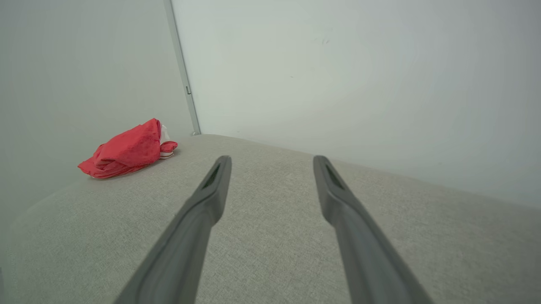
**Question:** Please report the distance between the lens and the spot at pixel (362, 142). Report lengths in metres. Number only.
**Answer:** 0.587

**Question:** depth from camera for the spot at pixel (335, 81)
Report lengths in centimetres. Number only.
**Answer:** 57.2

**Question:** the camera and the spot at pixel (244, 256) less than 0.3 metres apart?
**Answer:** Yes

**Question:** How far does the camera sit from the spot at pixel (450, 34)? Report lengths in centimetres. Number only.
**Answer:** 40.2

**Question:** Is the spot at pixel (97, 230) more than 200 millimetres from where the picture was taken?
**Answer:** Yes

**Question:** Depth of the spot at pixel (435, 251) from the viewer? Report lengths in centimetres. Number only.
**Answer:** 22.5

